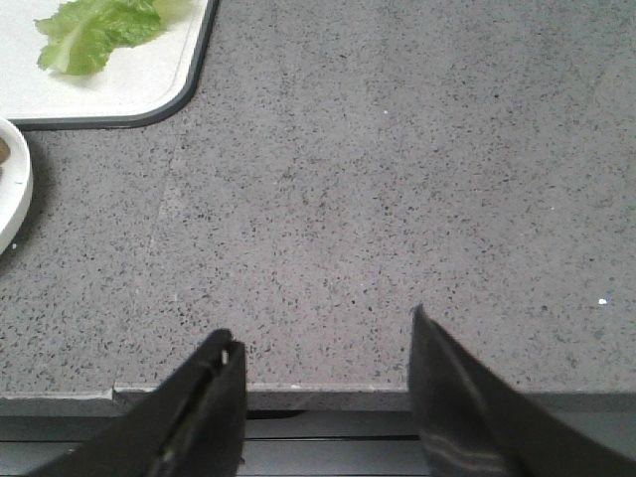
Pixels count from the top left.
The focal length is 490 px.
Moving the plate at x=16, y=178 away from the photo's centre by pushing: which side is the pusher on, right or left?
right
If I flick the lettuce sideways toward whichever left-or-right border of the image is farthest, does it go right or left?
right
